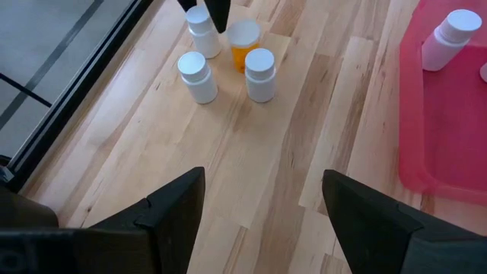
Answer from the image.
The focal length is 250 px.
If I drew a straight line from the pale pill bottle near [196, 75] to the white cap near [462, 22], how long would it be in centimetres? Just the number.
32.5

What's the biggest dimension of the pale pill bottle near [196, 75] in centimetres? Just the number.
7.4

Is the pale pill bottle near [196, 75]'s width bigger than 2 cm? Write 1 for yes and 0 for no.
1

